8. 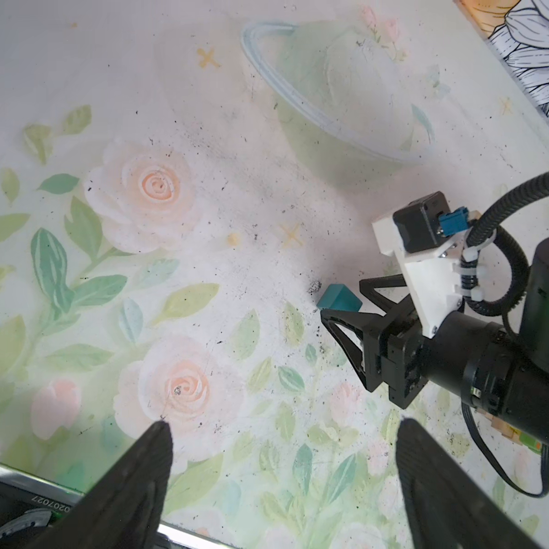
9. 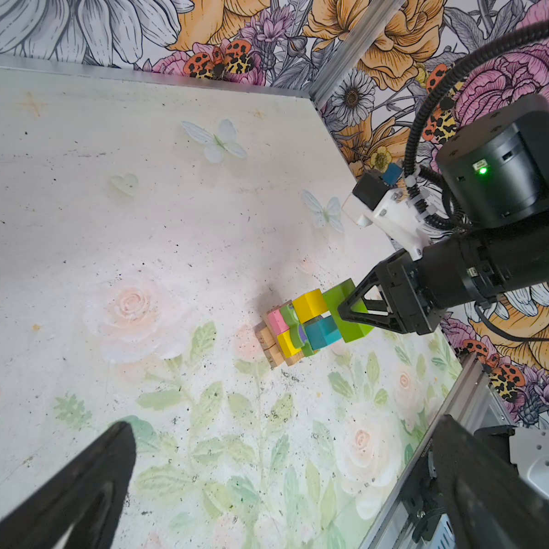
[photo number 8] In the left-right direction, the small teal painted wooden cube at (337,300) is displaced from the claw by 5.6cm right.
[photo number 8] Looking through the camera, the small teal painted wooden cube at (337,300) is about 32.1cm away.
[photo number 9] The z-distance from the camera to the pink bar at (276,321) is 40.9cm.
